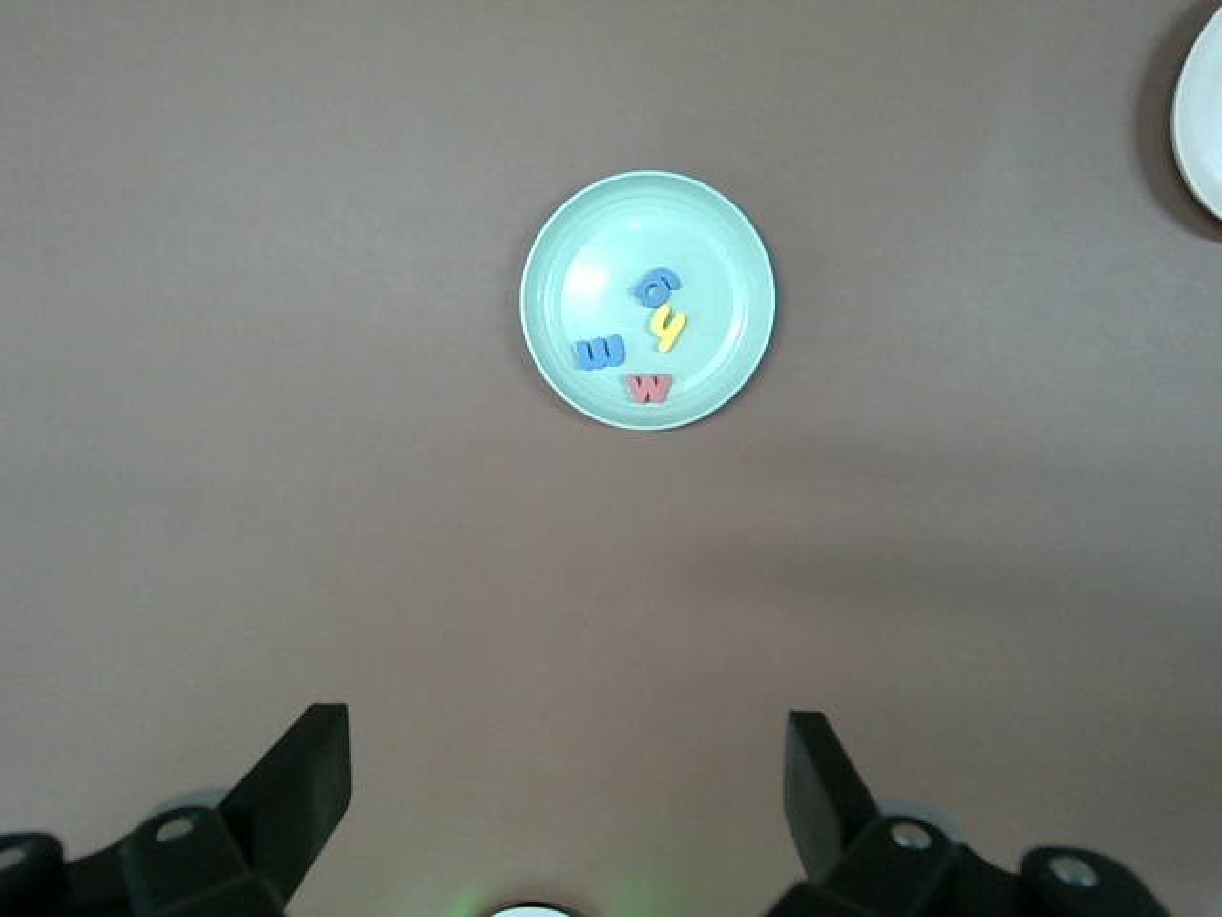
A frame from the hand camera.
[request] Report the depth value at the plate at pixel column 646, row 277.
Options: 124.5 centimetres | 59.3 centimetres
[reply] 59.3 centimetres
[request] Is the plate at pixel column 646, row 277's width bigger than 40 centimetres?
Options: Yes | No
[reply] No
